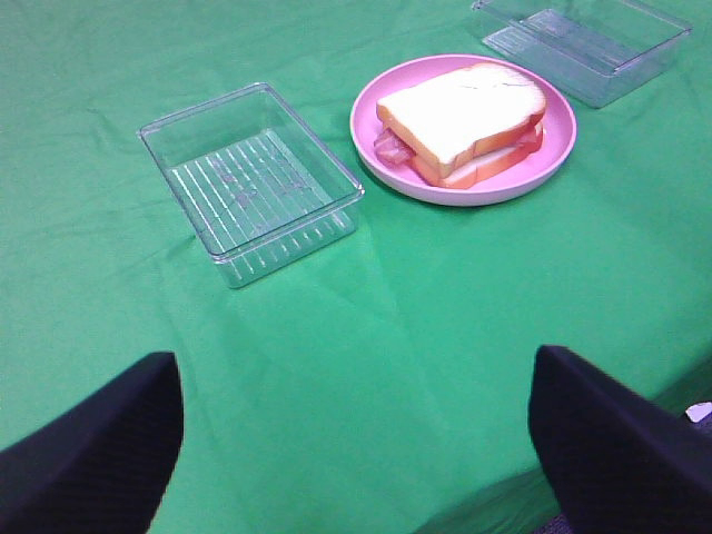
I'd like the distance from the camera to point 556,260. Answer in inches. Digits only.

17.6

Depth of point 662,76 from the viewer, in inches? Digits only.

23.7

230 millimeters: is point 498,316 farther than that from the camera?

Yes.

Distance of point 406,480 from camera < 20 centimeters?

No.

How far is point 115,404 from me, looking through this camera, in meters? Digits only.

0.092

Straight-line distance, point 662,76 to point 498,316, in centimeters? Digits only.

37.6

